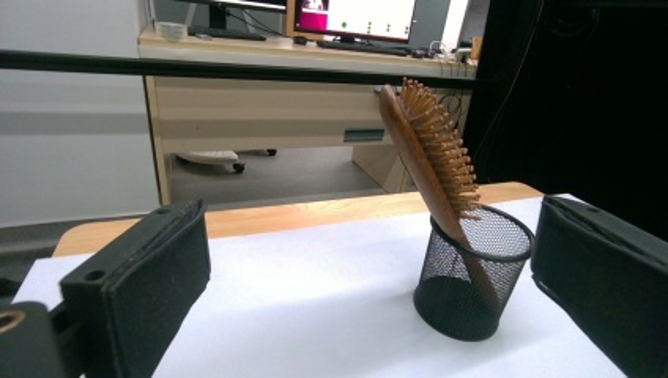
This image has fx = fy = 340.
> Find a brush. Give the pixel, then the depth in inches.
(429, 148), 9.4 in
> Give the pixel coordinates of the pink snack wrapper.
I can't find the pink snack wrapper in this picture.
> Where in the image can you see the cup?
(471, 273)
